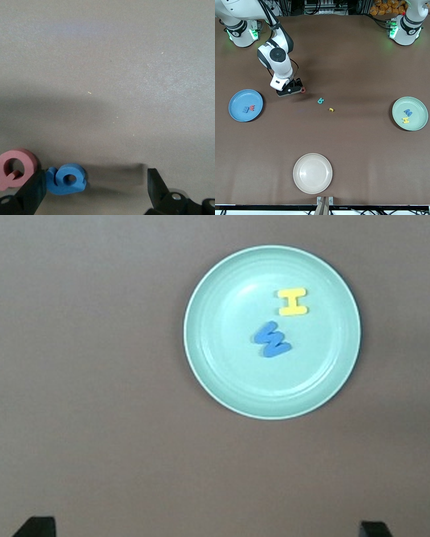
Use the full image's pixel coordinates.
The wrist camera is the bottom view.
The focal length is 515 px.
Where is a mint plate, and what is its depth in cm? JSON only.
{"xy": [209, 348], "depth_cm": 60.4}
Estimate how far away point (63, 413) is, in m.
0.645
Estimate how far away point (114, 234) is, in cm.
60.1
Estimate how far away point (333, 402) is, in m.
0.614
